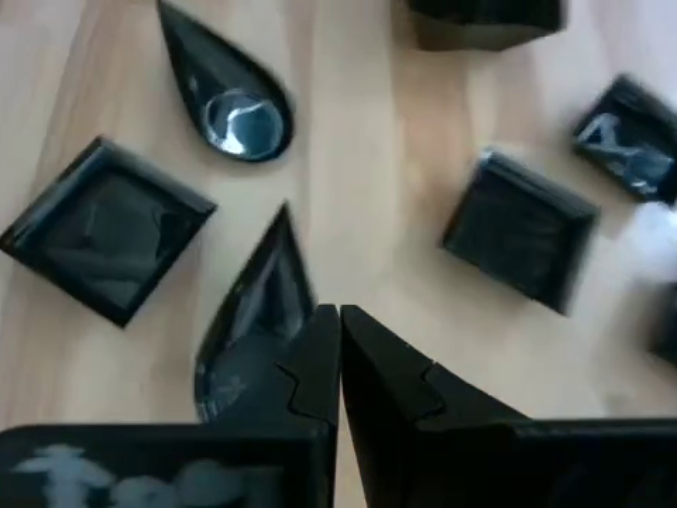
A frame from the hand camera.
Query: What distance separates the point at (295, 115) from the camera?
Result: 9.0 inches
Query: Pick the nearer of the point at (536, 261) and the point at (261, 409).
Result: The point at (261, 409)
Query: Estimate the distance that separates the point at (536, 261) and the point at (294, 295).
Result: 4.4 inches
Query: Can you see whether the point at (611, 106) or the point at (295, 309) is farther from the camera?
Result: The point at (611, 106)
Query: For the point at (123, 144) and the point at (294, 295), whose distance to the camera is larger?
Result: The point at (123, 144)
Query: Give the 3D distance separating the point at (261, 409) and the point at (123, 144).
Result: 7.3 inches
